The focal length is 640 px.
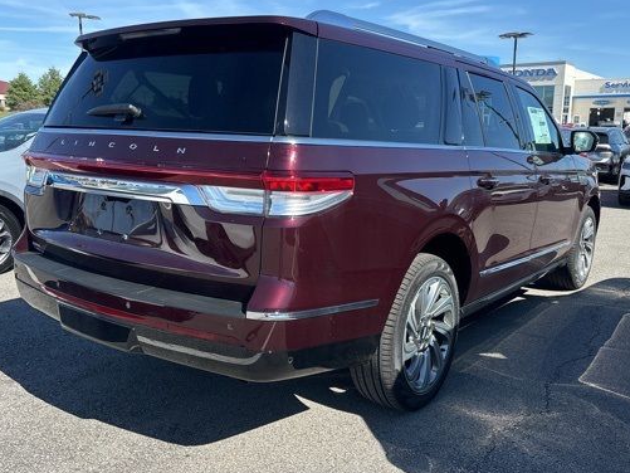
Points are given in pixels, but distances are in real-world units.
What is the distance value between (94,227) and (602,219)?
10640mm

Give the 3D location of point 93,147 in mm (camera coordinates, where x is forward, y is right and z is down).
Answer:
(3123, -1078, -432)

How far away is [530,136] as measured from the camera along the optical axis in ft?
16.3

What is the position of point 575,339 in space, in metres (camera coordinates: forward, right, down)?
(4.92, 2.01, 0.79)

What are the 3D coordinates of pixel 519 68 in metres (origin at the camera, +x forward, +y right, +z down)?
(67.68, 21.70, -17.77)

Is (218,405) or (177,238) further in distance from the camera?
(218,405)

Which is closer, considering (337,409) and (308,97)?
(308,97)

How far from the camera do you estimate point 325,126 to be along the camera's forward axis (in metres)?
2.84

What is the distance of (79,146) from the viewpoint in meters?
3.21

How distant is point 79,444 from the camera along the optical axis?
322 cm

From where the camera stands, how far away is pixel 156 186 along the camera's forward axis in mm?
2816

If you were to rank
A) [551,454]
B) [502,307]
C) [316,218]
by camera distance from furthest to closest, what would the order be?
1. [502,307]
2. [551,454]
3. [316,218]

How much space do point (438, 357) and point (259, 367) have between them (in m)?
1.46

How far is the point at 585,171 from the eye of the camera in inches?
241

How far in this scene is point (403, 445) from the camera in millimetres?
3256

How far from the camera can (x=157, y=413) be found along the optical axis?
3.58 m

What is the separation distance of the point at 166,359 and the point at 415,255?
1.34 meters

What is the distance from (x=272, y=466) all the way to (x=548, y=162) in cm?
340

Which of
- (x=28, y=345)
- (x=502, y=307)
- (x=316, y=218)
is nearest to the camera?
(x=316, y=218)

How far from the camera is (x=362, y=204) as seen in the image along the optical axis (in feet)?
9.46

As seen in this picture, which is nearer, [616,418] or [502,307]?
[616,418]

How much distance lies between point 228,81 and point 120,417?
194 cm

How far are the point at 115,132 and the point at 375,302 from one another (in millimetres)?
1494
